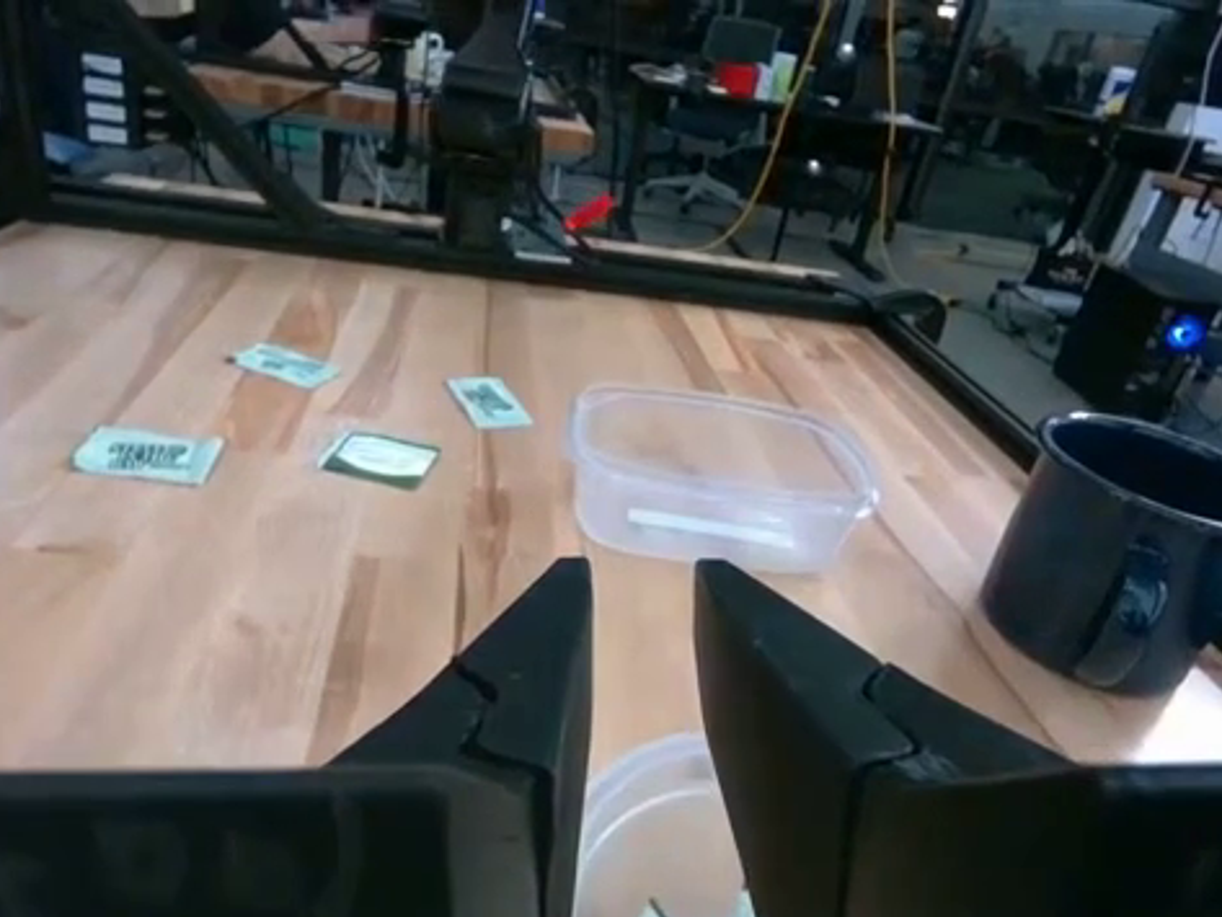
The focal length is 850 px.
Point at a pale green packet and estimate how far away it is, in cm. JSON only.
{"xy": [125, 453], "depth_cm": 39.6}
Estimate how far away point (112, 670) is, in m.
0.279
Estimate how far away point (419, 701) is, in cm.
6.9
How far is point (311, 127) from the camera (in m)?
1.614
